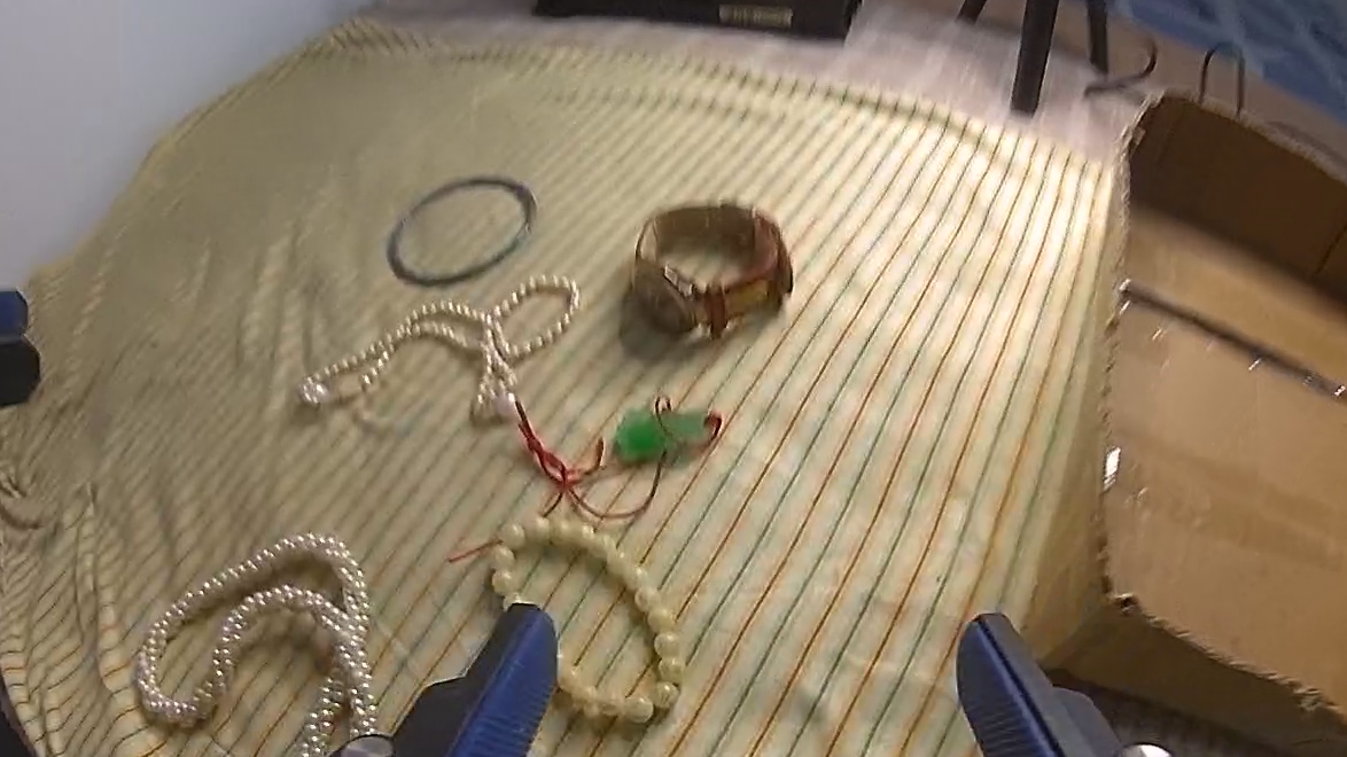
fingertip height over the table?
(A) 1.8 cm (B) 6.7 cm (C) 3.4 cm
B
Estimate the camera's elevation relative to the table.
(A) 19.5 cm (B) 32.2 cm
A
